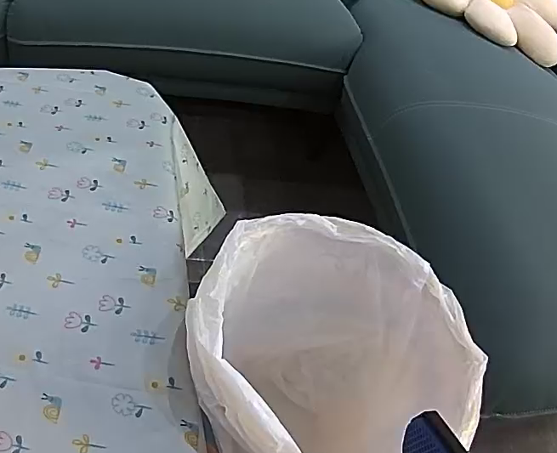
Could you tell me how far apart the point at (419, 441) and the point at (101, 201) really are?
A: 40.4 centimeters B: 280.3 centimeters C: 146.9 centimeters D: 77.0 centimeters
A
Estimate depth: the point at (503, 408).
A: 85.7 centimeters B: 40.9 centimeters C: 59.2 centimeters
C
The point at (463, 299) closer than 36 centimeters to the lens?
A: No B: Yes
A
